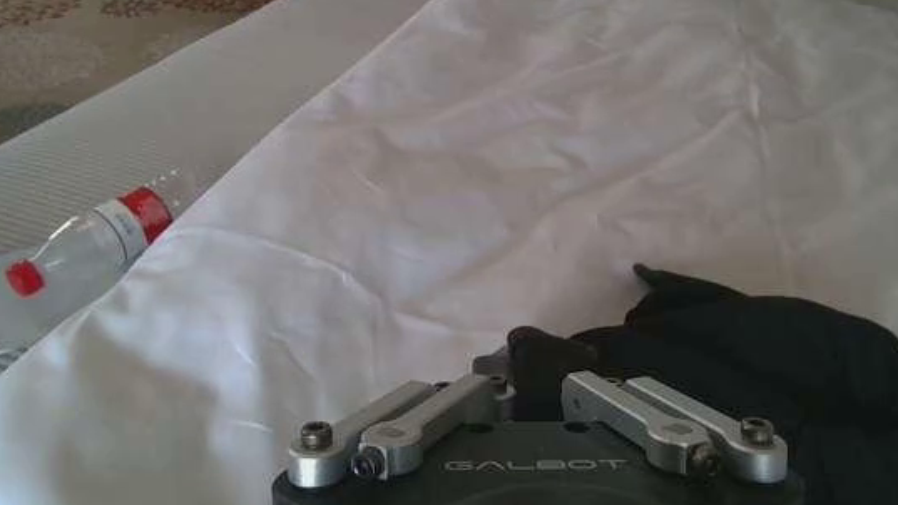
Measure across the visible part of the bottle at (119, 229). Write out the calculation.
True span ≈ 19.5 cm
Endpoints: (32, 298), (190, 175)
Span in the image = sqrt((190 - 32)^2 + (298 - 175)^2) = 200 px
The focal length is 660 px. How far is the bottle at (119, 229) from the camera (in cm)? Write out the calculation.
Depth = focal length * true span / span in the image = 660 * 19.5 / 200 = 64.3 cm
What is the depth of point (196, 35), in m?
2.321
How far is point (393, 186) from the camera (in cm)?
53.0
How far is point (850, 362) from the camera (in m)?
0.417
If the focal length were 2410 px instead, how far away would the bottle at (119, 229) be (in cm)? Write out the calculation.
Depth = focal length * true span / span in the image = 2410 * 19.5 / 200 = 235.0 cm
